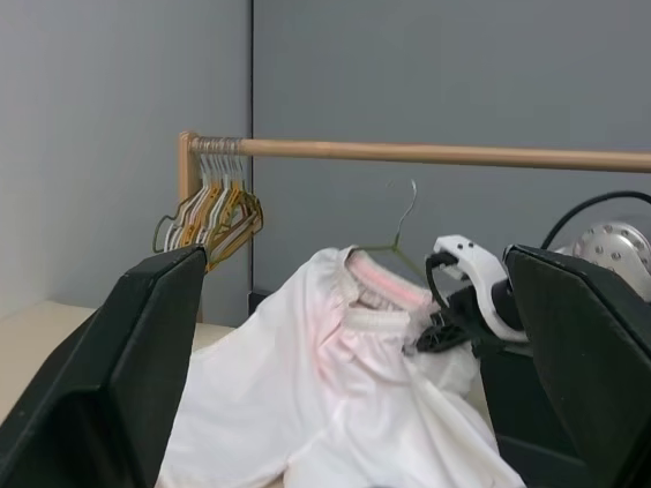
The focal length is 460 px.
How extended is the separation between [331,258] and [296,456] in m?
0.233

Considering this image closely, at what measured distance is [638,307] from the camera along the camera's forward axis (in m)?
0.073

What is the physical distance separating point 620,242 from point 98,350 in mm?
365

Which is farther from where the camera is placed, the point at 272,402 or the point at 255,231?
the point at 255,231

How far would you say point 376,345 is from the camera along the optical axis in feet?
1.685

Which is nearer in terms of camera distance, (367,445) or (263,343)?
(367,445)

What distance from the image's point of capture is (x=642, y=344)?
0.065 meters

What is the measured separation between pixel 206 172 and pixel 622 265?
0.627 meters

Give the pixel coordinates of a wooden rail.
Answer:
(439, 154)

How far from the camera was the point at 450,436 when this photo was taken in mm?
425

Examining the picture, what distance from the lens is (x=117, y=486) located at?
0.221 feet

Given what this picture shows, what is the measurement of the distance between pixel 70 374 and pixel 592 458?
82mm

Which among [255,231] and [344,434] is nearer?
[344,434]

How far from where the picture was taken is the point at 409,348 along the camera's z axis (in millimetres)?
497

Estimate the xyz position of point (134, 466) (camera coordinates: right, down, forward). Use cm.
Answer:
(-2.9, 3.4, 6.8)

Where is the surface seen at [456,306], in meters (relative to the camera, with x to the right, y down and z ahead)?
(0.117, 0.056, 0.414)

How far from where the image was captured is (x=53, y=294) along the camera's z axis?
82.4cm

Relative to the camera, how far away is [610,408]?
7.1 centimetres
